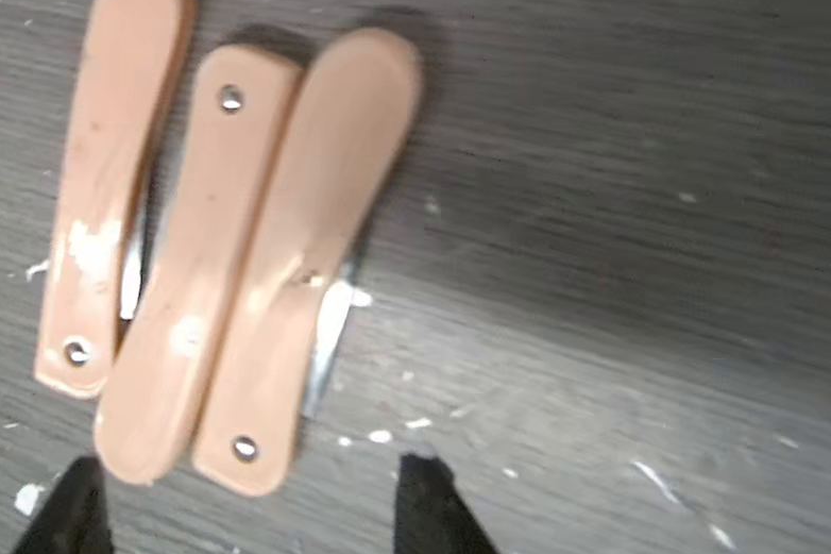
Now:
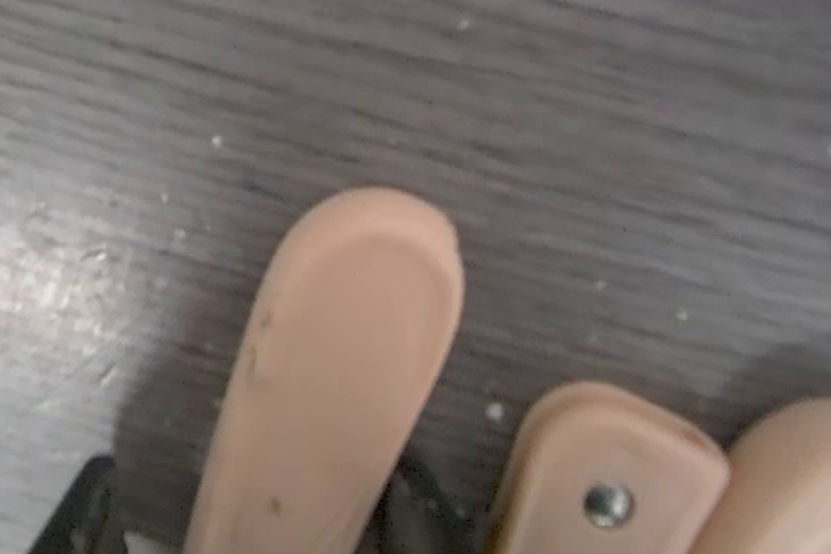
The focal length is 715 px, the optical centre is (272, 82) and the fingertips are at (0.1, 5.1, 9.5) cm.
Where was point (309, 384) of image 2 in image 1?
[109, 61]
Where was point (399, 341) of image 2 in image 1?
[149, 34]
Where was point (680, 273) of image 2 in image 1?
out of view
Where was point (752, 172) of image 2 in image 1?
out of view
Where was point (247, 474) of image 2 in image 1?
[82, 113]
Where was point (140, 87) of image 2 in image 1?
out of view
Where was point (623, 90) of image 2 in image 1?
out of view
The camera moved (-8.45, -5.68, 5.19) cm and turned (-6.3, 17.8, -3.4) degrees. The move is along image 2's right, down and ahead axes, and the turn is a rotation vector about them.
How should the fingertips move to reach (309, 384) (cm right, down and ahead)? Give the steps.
Same point in image 1: (109, 61)
Lens distortion: small
Corrected for the turn = (109, 61) rotated by (6.3, -17.8, 3.4) degrees = (-151, -45)
Parallax in x = -151 − 309 = -460 px
Pixels from centre = -151 − 272 = -423 px
Depth = (focal length × move right − pixels from centre × move ahead) ÷ parallax = (715 × (-8.45) − (-423) × 5.19) ÷ (-460) = (-6041.75 − (-2195.37)) ÷ (-460) = -3846.38 ÷ (-460) = 8.4 cm
Right of the camera ≈ 0.4 cm
Down from the camera ≈ 3.3 cm
Offset = (right, down, depth) − fingertips = (0.4, 3.3, 8.4) − (0.1, 5.1, 9.5) = (0.3, -1.8, -1.1) cm
Is that point where the fingertips would close? no
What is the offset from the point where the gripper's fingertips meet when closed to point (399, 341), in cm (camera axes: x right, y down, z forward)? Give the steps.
Same point in image 1: (149, 34)
Lens distortion: small
Corrected for the turn = (149, 34) rotated by (6.3, -17.8, 3.4) degrees = (-99, -72)
Parallax in x = -99 − 399 = -498 px
Pixels from centre = -99 − 272 = -371 px
Depth = (focal length × move right − pixels from centre × move ahead) ÷ parallax = (715 × (-8.45) − (-371) × 5.19) ÷ (-498) = (-6041.75 − (-1925.49)) ÷ (-498) = -4116.26 ÷ (-498) = 8.3 cm
Right of the camera ≈ 1.5 cm
Down from the camera ≈ 2.8 cm
Offset = (right, down, depth) − fingertips = (1.5, 2.8, 8.3) − (0.1, 5.1, 9.5) = (1.4, -2.3, -1.2) cm
Is that point where the fingertips would close? no
